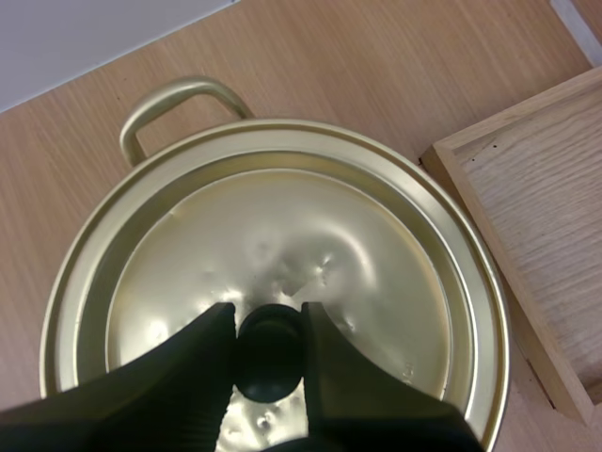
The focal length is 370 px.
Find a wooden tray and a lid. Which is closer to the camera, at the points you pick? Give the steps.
Wooden tray: at (523, 169), depth ~ 21.2 cm
Lid: at (254, 212), depth ~ 14.6 cm
Compare the depths: 14.6 < 21.2
Answer: lid
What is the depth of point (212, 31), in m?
0.241
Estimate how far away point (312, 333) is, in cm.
9.7
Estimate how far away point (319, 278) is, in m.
0.143
